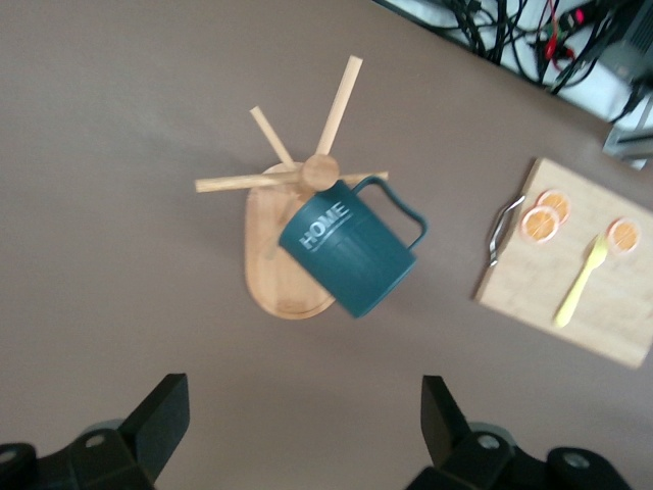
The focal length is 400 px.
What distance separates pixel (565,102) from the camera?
Roughly 59.9 centimeters.
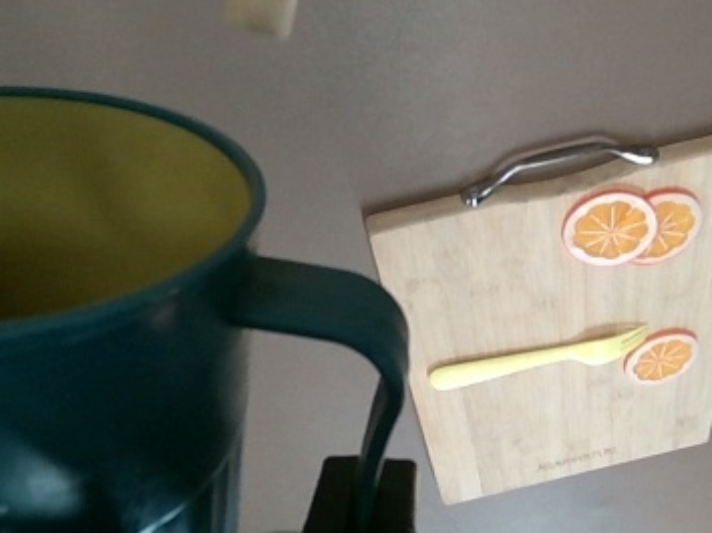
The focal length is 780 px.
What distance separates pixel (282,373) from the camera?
Roughly 55.6 centimeters.
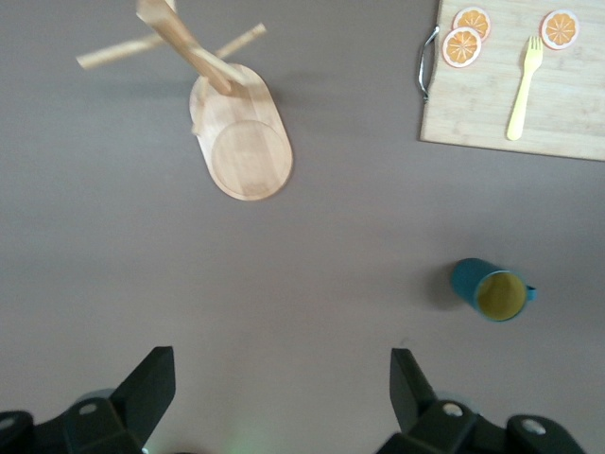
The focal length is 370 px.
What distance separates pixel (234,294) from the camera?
Roughly 63.8 centimeters.
